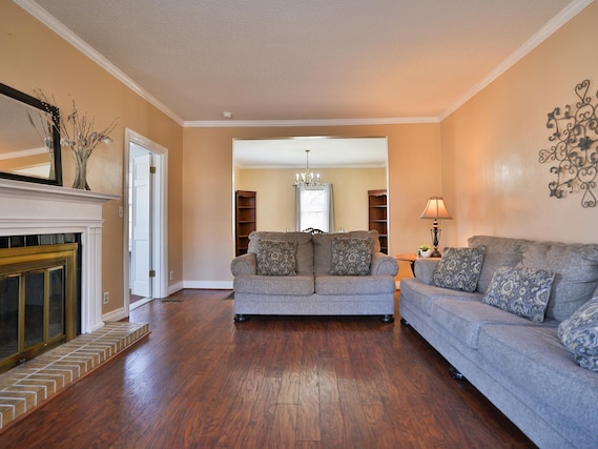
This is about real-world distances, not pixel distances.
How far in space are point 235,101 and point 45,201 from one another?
8.14 ft

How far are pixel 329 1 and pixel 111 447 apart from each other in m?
2.96

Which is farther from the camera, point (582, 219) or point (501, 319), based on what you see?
point (582, 219)

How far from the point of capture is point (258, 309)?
342 cm

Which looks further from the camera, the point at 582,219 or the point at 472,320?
the point at 582,219

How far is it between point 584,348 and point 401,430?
2.95 feet

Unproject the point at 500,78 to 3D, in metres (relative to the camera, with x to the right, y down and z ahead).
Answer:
(2.09, -1.51, 3.21)

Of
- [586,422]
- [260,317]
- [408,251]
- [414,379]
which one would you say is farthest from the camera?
[408,251]

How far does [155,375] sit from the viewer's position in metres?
2.23

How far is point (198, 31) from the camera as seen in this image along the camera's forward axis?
2.67 metres

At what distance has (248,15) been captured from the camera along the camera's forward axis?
2.45m

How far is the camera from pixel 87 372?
2.25 metres

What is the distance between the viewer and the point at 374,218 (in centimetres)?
779

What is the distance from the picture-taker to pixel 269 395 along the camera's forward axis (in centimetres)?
194

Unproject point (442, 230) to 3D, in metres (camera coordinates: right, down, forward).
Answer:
(2.12, 0.09, 4.59)

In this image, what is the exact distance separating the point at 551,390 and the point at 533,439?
1.03 ft

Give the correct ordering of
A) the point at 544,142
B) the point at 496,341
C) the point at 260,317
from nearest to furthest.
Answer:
1. the point at 496,341
2. the point at 544,142
3. the point at 260,317

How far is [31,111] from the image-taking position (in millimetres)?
2427

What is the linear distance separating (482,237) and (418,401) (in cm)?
197

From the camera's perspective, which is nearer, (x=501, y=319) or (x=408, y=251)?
(x=501, y=319)

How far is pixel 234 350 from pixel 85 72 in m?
2.85

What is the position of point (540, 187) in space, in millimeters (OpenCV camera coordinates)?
(2091, -318, 2670)

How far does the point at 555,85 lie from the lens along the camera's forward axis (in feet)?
8.10
